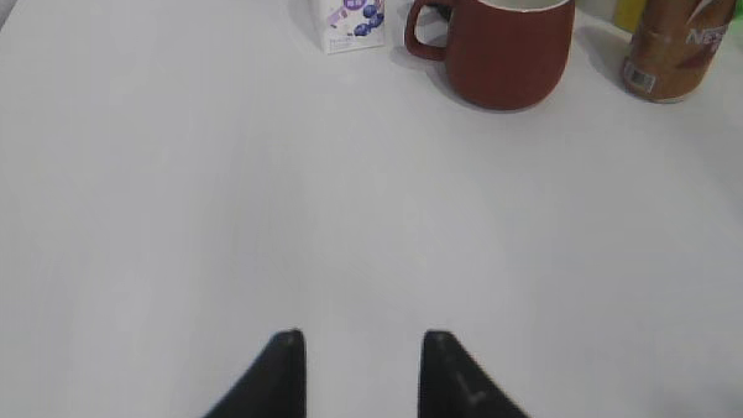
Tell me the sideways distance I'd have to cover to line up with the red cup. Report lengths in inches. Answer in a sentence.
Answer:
Compared with the fingertips, the red cup sits off to the side by 4.0 in to the right.
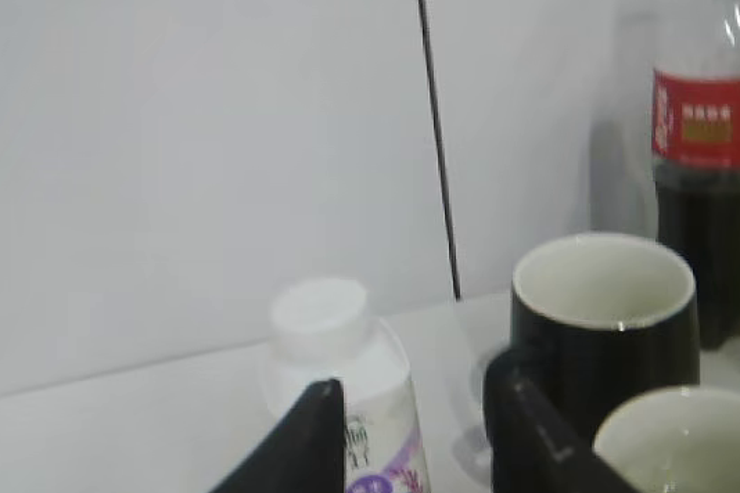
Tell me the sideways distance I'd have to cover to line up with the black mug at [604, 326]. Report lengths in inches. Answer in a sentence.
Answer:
Compared with the fingertips, the black mug at [604, 326] sits off to the side by 3.2 in to the right.
